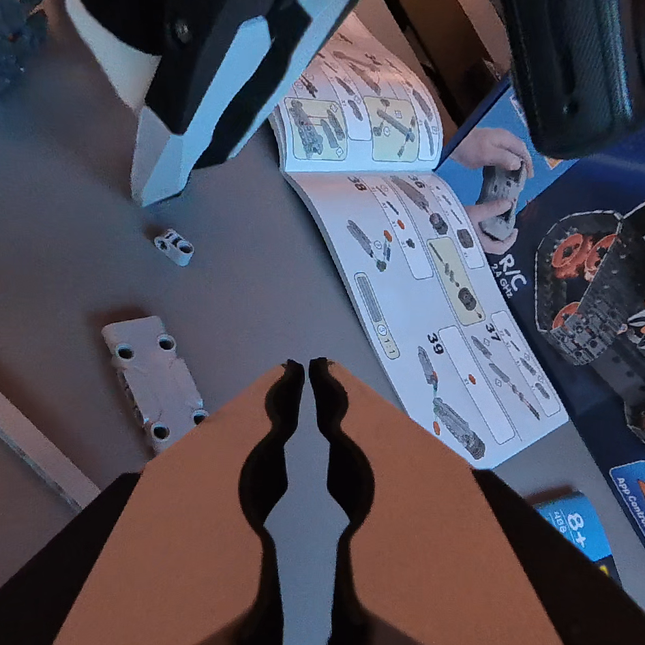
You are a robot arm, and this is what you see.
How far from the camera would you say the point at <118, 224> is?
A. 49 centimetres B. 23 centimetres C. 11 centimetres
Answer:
B
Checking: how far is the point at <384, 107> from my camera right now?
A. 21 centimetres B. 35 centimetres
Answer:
B
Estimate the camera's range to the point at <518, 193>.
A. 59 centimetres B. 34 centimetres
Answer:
B
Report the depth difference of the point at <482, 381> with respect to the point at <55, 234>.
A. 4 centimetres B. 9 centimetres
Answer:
B
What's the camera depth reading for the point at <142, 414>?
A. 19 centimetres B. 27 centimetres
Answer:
A
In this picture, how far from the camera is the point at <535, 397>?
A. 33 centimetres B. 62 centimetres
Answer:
A
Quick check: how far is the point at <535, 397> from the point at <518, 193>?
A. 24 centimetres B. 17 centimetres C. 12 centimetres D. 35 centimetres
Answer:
C
